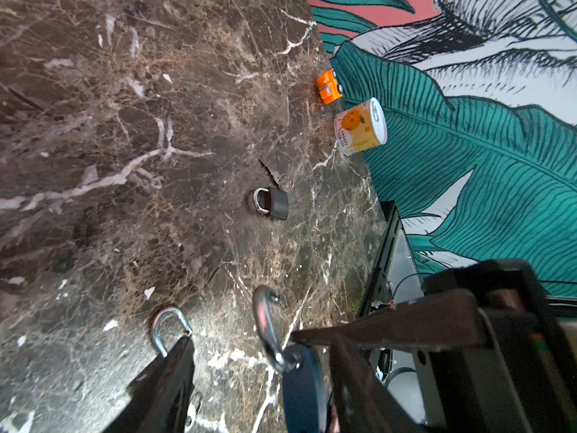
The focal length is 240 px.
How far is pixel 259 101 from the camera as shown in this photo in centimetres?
28.5

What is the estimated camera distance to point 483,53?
0.439 meters

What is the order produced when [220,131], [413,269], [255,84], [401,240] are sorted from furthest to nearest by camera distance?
[413,269], [401,240], [255,84], [220,131]

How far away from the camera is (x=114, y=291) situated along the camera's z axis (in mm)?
147

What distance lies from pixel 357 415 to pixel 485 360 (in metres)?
0.062

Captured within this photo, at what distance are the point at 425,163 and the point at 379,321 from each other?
54.1 cm

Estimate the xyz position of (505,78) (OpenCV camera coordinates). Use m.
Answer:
(0.356, -0.214, 0.445)

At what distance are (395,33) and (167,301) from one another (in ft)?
1.835

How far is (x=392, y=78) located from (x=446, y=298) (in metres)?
0.515

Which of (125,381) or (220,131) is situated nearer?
(125,381)

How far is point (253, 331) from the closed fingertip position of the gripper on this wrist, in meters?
0.153

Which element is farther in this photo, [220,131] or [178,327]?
[220,131]

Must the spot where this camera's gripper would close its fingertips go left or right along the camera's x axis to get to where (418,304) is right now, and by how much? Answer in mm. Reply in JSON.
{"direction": "right", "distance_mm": 67}

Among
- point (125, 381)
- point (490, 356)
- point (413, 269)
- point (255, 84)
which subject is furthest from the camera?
point (413, 269)

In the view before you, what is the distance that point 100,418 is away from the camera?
5.29 inches

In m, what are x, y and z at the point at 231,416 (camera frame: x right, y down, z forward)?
(-0.049, 0.158, 0.206)

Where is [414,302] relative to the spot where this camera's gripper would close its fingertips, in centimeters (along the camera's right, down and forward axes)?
(6.6, -1.3, 1.9)

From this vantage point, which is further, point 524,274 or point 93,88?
point 93,88

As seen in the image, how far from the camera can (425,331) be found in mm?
109

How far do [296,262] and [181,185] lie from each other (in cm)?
16.5

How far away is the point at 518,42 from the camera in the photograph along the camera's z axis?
1.371ft

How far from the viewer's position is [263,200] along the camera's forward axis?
269 mm

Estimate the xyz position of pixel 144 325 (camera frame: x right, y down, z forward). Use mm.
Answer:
(-100, 70, 159)

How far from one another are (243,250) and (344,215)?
0.234m

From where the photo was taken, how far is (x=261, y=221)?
0.264 m

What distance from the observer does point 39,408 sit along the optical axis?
0.375ft

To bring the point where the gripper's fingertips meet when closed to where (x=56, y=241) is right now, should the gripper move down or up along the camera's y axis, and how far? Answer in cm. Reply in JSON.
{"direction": "up", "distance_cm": 3.4}
